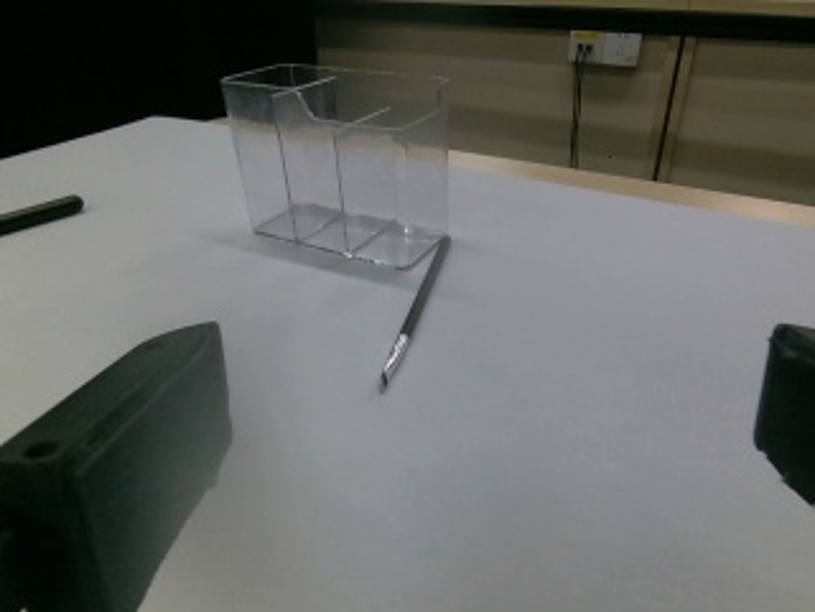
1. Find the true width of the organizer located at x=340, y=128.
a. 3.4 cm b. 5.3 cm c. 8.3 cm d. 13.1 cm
d
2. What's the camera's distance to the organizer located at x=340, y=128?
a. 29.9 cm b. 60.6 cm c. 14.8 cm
a
